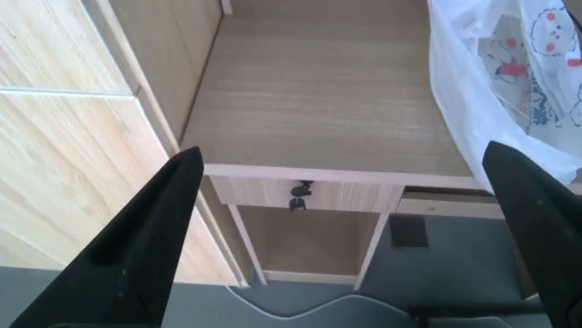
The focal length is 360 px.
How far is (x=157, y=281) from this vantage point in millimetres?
95

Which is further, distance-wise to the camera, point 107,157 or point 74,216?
point 74,216

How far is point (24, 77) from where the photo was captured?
0.41m

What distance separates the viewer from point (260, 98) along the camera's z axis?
1.819 ft

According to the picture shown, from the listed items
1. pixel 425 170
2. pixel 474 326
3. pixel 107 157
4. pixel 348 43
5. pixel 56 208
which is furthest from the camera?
pixel 474 326

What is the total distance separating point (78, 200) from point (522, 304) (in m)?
1.14

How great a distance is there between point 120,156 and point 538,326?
3.695ft

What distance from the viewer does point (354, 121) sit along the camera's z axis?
0.52 metres

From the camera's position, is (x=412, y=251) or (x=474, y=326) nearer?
(x=474, y=326)

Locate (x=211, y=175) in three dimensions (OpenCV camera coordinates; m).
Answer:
(-0.116, 0.017, 0.543)

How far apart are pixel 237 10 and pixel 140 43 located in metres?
0.32

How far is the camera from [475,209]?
1.874 ft

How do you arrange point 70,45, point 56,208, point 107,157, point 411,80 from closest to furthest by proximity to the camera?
1. point 70,45
2. point 107,157
3. point 411,80
4. point 56,208

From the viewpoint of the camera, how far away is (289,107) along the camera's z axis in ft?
1.78

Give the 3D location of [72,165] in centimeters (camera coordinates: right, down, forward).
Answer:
(-31.5, 0.2, 54.6)

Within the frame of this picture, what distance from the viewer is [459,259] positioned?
110.7 centimetres

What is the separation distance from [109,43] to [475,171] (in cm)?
43.1

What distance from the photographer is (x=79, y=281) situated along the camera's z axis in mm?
77

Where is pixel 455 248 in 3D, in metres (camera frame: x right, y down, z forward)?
(0.509, 0.263, 1.129)

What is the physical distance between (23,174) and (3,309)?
80.9 centimetres

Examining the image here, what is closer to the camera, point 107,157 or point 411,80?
point 107,157

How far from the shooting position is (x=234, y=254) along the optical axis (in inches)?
34.08

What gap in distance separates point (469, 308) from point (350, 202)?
2.292ft
